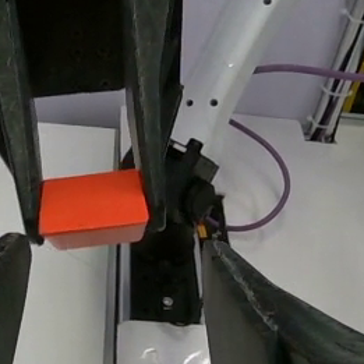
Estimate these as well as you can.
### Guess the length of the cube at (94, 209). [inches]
1.2 inches

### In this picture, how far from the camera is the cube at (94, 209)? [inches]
6.0 inches

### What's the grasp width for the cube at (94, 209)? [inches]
0.8 inches

